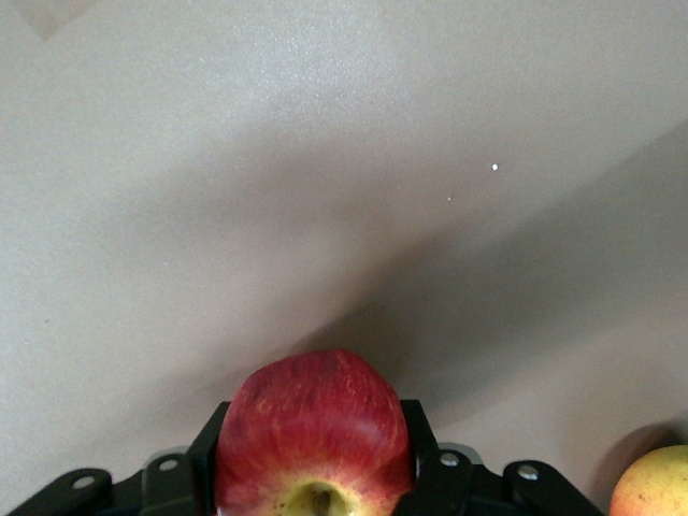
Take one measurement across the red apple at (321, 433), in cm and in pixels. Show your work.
Physical span ≈ 5.7 cm
Opposite edges: (220, 433), (407, 433)
Span in pixels = 407 − 220 = 187 px
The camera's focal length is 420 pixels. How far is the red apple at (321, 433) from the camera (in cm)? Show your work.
Distance = focal length × physical span / span in pixels = 420 × 5.7 / 187 = 12.8 cm
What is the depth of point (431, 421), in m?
0.185
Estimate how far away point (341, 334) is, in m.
0.170
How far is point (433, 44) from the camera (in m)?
0.140
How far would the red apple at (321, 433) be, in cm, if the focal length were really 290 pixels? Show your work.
Distance = focal length × physical span / span in pixels = 290 × 5.7 / 187 = 8.8 cm
